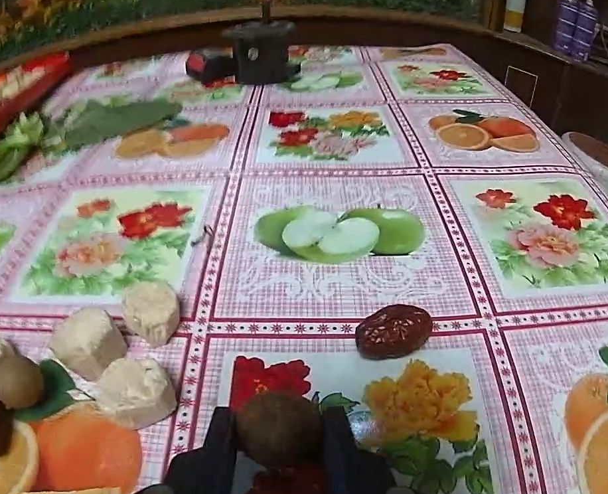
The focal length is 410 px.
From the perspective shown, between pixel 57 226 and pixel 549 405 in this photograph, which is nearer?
pixel 549 405

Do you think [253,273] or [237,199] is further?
[237,199]

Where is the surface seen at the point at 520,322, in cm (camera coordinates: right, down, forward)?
(8.7, 2.7, 14.7)

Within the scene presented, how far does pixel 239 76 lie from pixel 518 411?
0.361 metres

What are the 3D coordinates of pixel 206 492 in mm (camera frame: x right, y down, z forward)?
(-19, 49, 69)

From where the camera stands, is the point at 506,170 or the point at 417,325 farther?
the point at 506,170

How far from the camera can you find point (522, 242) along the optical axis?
0.182m

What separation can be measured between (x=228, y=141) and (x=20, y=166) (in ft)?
0.570

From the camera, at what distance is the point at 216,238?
19.1 centimetres

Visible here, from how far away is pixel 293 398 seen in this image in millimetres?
109

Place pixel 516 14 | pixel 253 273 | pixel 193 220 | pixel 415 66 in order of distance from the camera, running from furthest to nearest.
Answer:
1. pixel 516 14
2. pixel 415 66
3. pixel 193 220
4. pixel 253 273

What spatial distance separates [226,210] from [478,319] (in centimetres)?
13.3

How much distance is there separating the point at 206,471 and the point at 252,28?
0.369 metres

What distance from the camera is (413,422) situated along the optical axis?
4.72 inches

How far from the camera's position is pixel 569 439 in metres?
0.106

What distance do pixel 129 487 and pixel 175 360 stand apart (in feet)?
0.164

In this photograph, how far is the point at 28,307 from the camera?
0.509 ft

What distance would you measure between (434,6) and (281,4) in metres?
0.423

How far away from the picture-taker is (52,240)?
192mm

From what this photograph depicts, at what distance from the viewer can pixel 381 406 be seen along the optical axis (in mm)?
125

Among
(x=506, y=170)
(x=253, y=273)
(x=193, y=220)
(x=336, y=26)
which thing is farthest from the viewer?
(x=336, y=26)

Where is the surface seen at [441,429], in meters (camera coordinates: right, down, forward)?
(0.045, 0.057, 0.117)

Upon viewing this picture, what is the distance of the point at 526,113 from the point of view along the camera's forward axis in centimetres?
29.9
